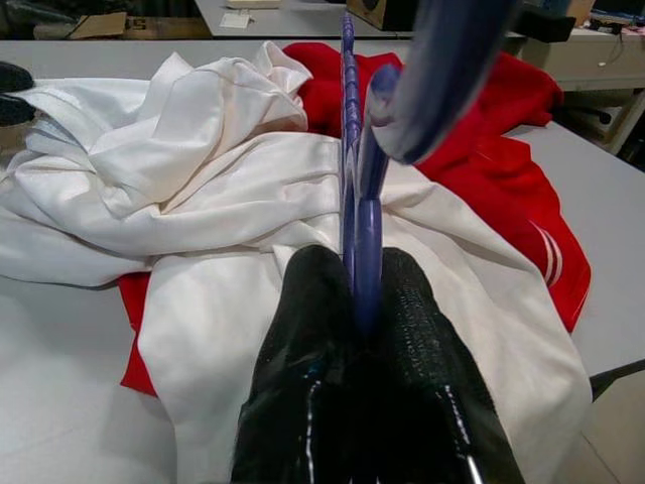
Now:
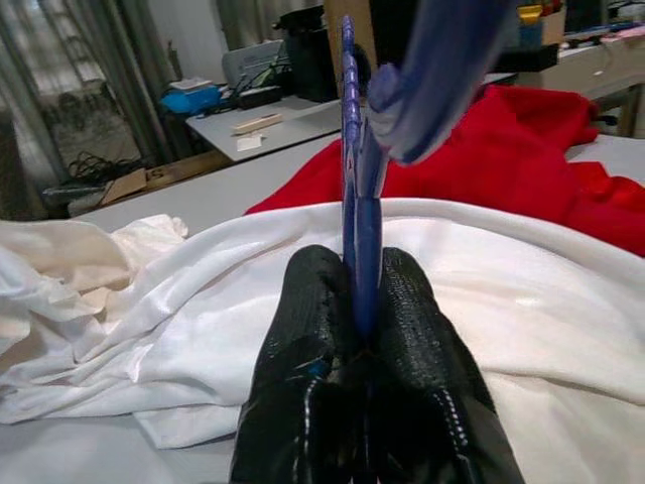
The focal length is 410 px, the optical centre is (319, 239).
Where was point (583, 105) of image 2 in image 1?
[547, 87]
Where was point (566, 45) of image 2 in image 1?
[588, 24]
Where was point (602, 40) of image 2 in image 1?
[622, 31]
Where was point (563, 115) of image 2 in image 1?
[527, 92]
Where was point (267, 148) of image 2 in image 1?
[252, 33]
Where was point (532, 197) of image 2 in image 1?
hidden
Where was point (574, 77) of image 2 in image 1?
[579, 60]
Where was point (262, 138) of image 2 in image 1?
[250, 20]
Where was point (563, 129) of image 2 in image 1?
[521, 105]
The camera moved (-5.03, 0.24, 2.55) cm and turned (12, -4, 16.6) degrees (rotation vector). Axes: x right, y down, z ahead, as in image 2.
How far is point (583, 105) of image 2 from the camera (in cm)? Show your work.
In image 1: (547, 87)
Lens distortion: small
Corrected for the turn = (547, 87) rotated by (-12, 4, -16.6) degrees = (528, 115)
Disparity in x = 528 - 583 = -55 px
Pixels from centre = 528 - 319 = 209 px
Depth = (focal length * move right - pixels from centre * move ahead) / disparity = (410 * (-5.03) - 209 * 2.55) / (-55) = (-2062.3 - 532.95) / (-55) = -2595.25 / (-55) = 47.2 cm
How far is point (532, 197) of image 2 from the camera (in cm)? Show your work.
In image 1: hidden, so can't triangulate
Depth by eye: about 23.1 cm
